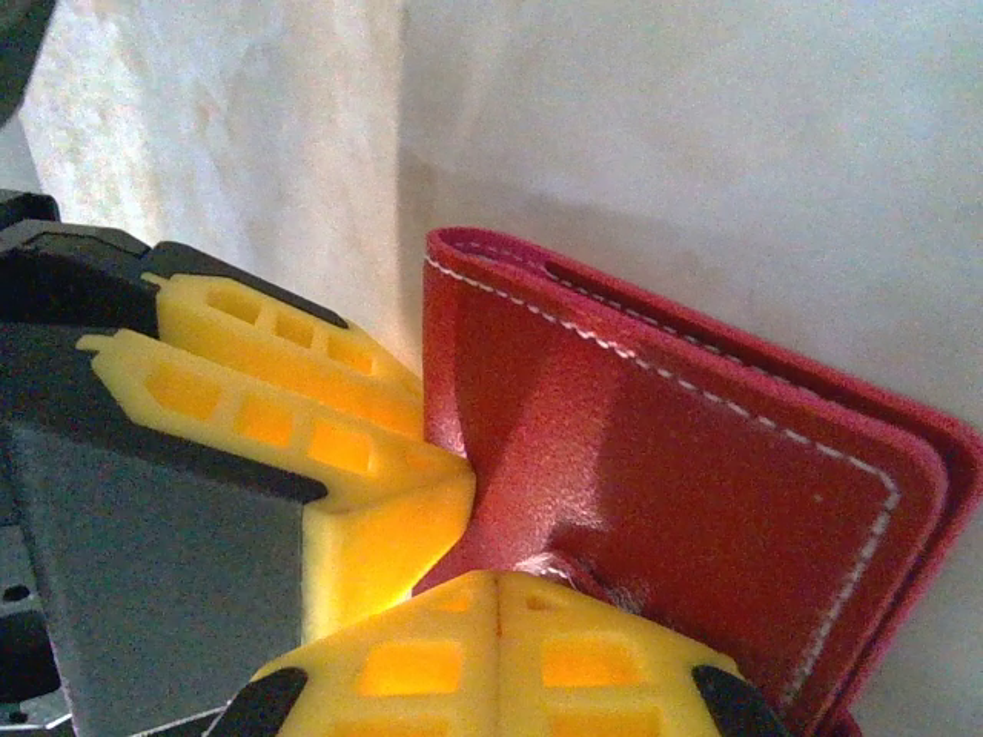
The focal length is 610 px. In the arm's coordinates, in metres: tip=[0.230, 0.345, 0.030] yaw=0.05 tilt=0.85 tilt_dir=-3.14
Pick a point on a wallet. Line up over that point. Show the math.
Wallet: pixel (759, 499)
Going straight down, the gripper lands at: (536, 576)
Offset right in the picture ≈ 0.032 m
Offset up in the picture ≈ 0.032 m
Picture right, in the arm's axes = (cos(yaw), sin(yaw)) = (cos(0.05), sin(0.05)) = (0.999, 0.050)
Picture up, in the arm's axes = (-sin(yaw), cos(yaw)) = (-0.050, 0.999)
Move = offset right × picture right + offset up × picture up = 0.032 × (0.999, 0.050) + 0.032 × (-0.050, 0.999) = (0.030, 0.034) m
Target = tip + move = (0.230, 0.345) + (0.030, 0.034) = (0.260, 0.379) m
Length of the move = √(0.030² + 0.034²) = 0.045 m
Lined up already (within 0.02 m)? 0.045 ≥ 0.02, so no
